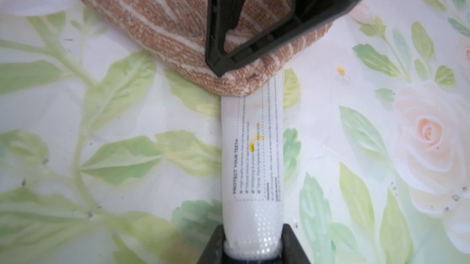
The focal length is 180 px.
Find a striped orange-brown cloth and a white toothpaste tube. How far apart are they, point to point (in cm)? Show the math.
Striped orange-brown cloth: at (156, 7), depth ~ 11.4 cm
White toothpaste tube: at (252, 114), depth ~ 11.4 cm
Difference across the image ~ 8.7 cm
Depth difference = 11.4 - 11.4 = 0.0 cm
Straight-line distance = sqrt(difference across the image**2 + depth difference**2) = sqrt(8.7**2 + 0.0**2) = 8.7 cm
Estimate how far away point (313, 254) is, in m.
0.105
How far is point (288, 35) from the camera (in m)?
0.083
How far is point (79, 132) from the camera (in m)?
0.096
